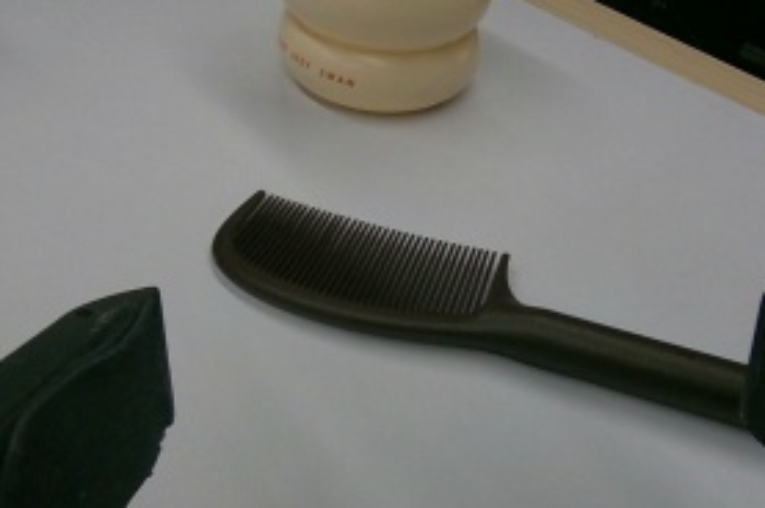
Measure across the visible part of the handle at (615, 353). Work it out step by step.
True size ≈ 1.7 cm
Endpoints: (606, 384), (622, 331)
Size in pixels = √((622 - 606)² + (384 - 331)²) = 55 px
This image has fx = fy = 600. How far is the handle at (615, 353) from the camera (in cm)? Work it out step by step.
Depth = focal length · true size / size in pixels = 600 · 1.7 / 55 = 18.5 cm
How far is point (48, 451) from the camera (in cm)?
6.1
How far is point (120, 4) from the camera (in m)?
0.348
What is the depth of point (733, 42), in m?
1.475
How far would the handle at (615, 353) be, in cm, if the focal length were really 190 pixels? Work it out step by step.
Depth = focal length · true size / size in pixels = 190 · 1.7 / 55 = 5.9 cm
